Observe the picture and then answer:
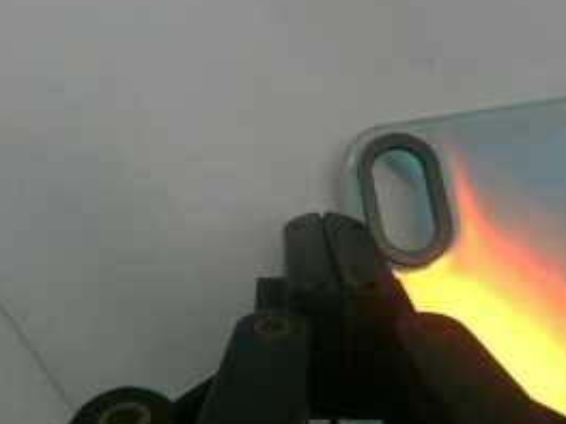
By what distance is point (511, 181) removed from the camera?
0.120 metres

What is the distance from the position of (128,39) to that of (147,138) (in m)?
0.032

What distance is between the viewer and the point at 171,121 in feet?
0.424

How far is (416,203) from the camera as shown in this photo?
0.392ft

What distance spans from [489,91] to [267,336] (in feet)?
0.318

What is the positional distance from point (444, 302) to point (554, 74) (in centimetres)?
6.9

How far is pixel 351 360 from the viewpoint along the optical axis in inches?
2.87

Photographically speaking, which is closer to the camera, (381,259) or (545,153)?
(381,259)

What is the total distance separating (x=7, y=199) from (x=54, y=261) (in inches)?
0.90

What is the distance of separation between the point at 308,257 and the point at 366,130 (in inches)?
2.14

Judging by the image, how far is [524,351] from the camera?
10.8cm

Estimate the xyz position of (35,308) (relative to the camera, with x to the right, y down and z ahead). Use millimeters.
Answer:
(-63, 25, 118)

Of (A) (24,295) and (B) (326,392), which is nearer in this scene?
(B) (326,392)

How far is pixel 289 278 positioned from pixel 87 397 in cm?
6.8

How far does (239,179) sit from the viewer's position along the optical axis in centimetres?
12.4

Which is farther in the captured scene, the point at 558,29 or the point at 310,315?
the point at 558,29

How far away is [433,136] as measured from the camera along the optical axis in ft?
0.406

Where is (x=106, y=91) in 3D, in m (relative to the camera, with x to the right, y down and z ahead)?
(-0.050, -0.034, 0.132)

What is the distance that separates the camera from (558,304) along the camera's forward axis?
11.1cm

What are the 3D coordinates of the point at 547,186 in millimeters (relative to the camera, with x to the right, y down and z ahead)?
(67, -6, 119)

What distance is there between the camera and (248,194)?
122mm
